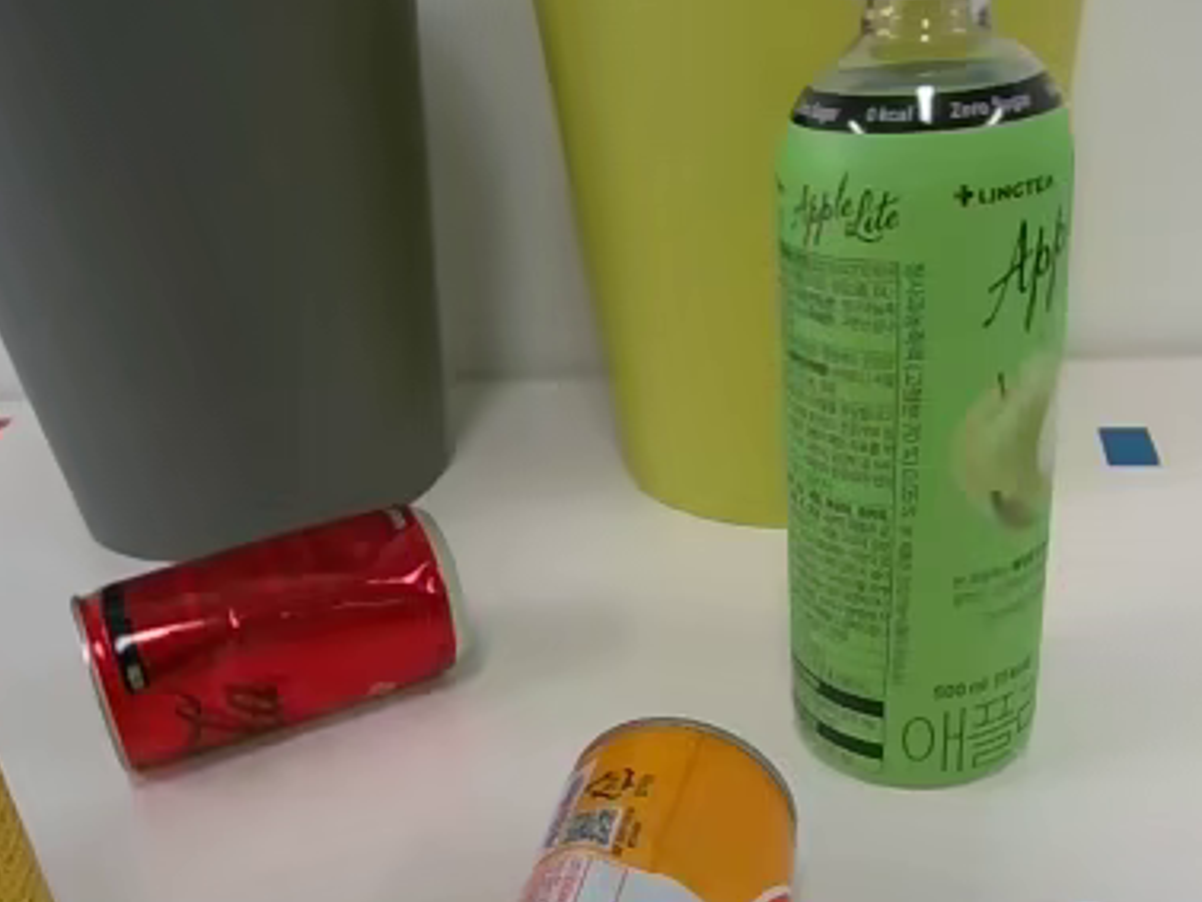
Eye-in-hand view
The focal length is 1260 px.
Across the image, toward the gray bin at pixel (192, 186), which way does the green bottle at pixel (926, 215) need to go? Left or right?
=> Left
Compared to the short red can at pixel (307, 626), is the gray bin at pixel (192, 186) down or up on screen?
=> Up
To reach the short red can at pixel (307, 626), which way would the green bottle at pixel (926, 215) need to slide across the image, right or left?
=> Left
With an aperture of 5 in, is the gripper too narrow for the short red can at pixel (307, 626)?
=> No
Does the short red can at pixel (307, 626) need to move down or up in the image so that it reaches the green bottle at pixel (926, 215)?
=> Up
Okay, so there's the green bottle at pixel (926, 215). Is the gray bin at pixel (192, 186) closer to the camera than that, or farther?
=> Farther
